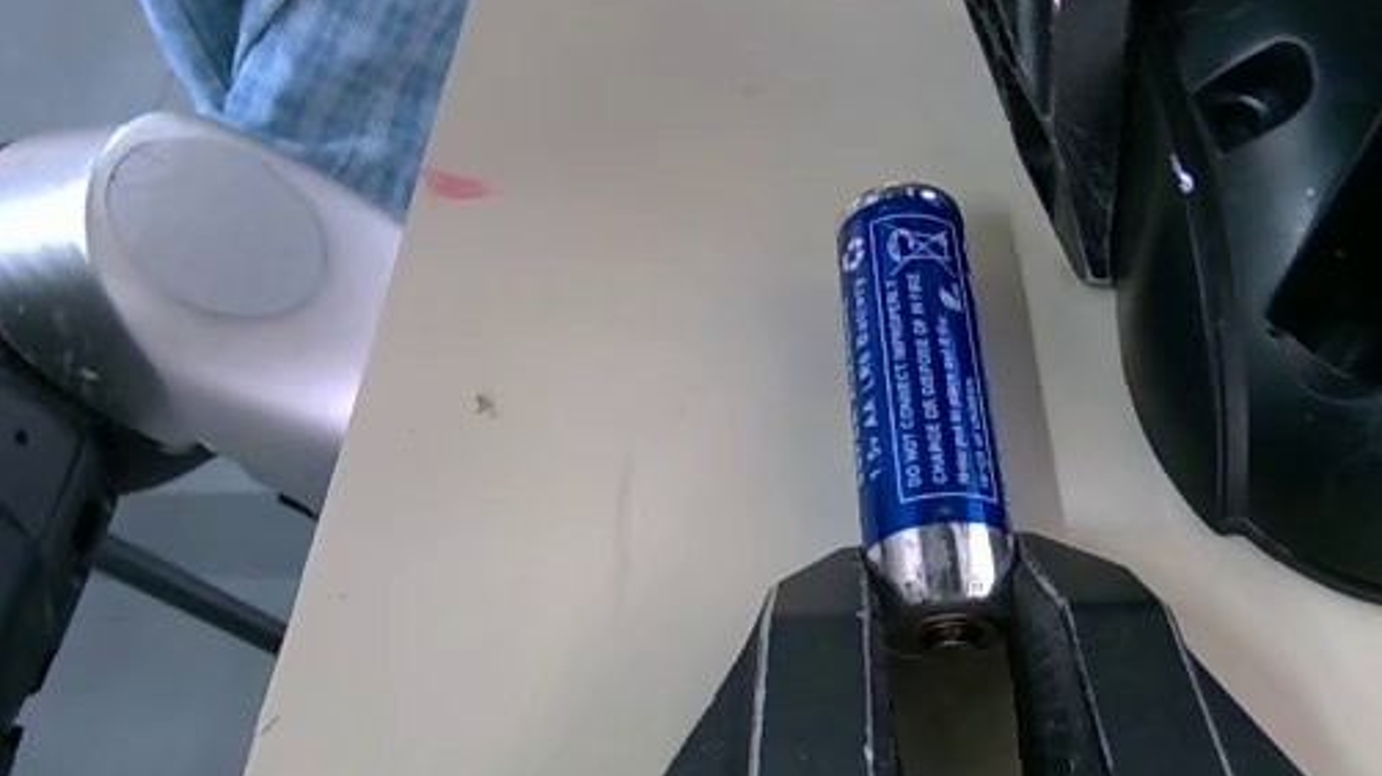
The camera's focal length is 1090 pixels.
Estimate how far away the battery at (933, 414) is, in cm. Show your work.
Physical span ≈ 1.3 cm
Opposite edges: (854, 427), (990, 406)
Apparent span = √((990 − 854)² + (427 − 406)²) = 138 px
Distance from the camera = focal length × physical span ÷ apparent span = 1090 × 1.3 ÷ 138 = 10.3 cm
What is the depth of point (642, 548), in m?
0.104
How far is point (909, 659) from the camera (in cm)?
10.1
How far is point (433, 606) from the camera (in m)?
0.100
